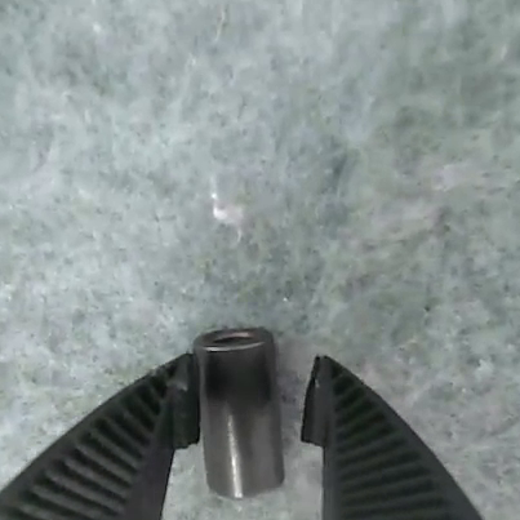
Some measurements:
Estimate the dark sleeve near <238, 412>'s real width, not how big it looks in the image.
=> roughly 1.7 cm
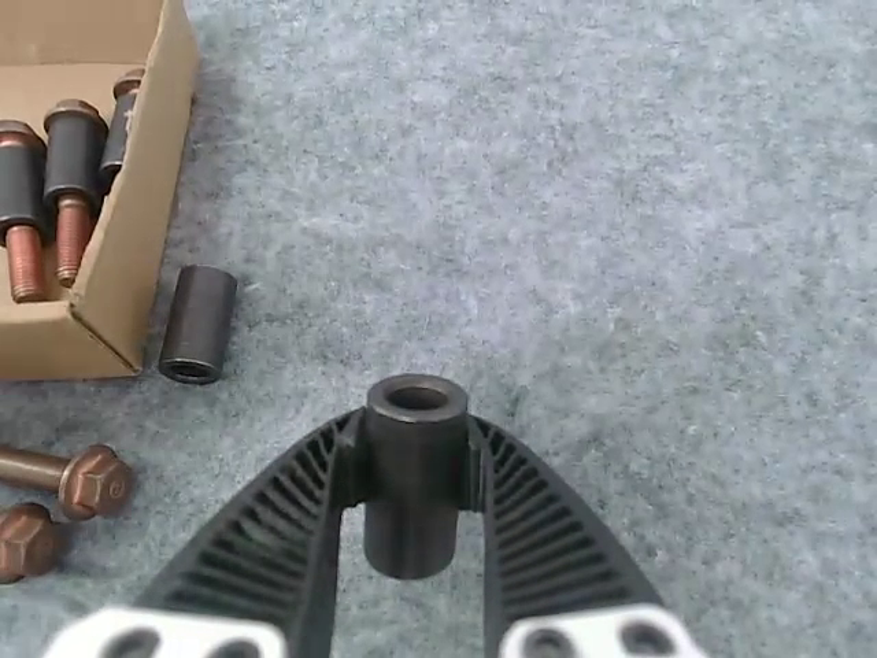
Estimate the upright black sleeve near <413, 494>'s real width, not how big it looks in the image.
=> roughly 1.9 cm
